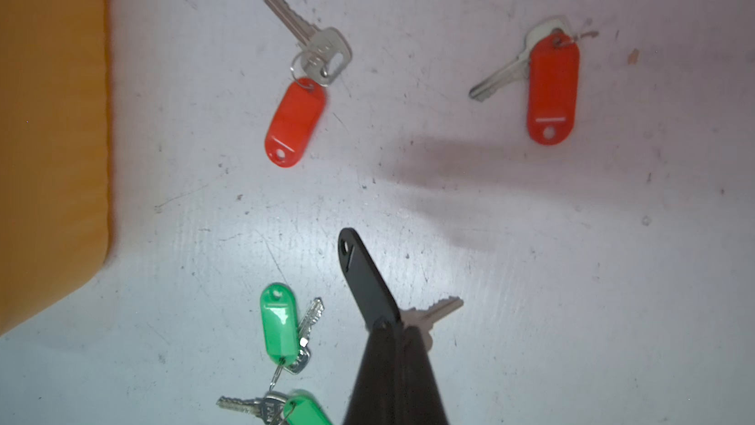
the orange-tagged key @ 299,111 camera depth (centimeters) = 17
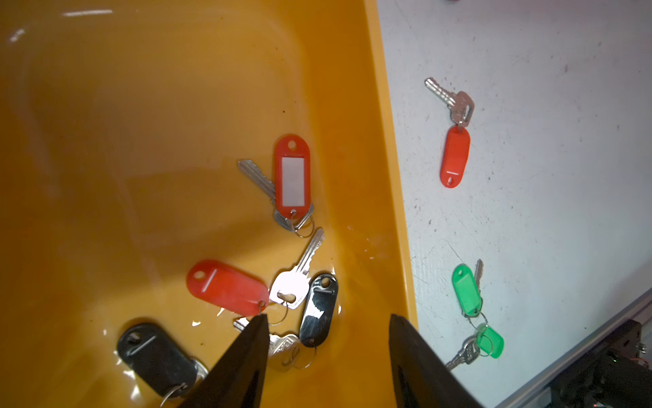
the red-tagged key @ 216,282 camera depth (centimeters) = 14
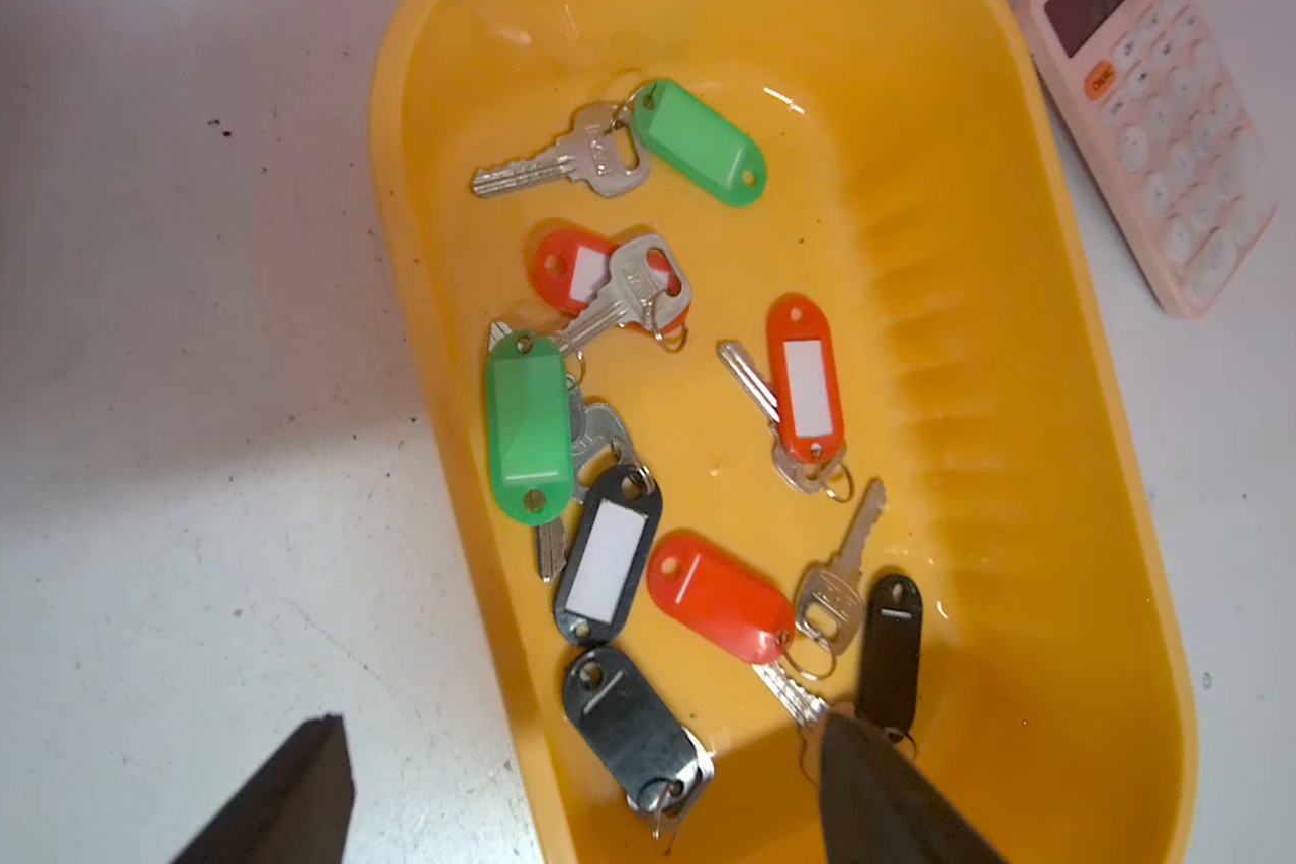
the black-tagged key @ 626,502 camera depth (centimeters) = 20
